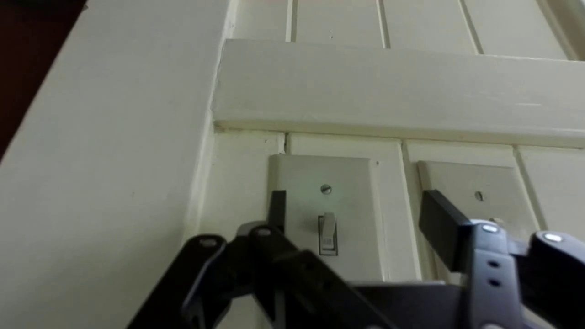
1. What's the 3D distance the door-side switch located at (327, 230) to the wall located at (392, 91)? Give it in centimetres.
11.3 cm
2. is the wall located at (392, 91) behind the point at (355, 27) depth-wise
no
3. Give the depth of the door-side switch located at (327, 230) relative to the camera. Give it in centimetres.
19.6 cm
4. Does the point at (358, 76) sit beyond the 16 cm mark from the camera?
yes
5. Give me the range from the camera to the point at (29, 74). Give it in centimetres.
27.0 cm
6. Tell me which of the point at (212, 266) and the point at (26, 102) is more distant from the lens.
the point at (26, 102)
